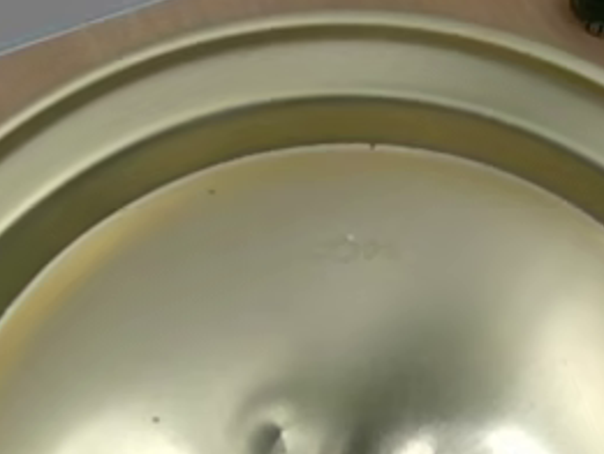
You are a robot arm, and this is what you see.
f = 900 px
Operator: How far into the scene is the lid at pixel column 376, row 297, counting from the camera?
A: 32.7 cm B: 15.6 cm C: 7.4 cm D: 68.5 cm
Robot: B: 15.6 cm
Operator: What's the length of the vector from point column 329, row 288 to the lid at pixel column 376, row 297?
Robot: 0.8 cm
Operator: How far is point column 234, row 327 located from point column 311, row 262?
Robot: 1.7 cm
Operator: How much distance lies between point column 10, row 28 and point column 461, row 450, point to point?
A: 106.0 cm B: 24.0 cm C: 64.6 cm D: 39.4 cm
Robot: B: 24.0 cm
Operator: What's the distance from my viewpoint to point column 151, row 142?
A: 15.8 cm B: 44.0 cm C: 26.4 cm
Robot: A: 15.8 cm
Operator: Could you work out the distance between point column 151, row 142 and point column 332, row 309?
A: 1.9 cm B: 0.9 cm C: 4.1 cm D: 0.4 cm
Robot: C: 4.1 cm
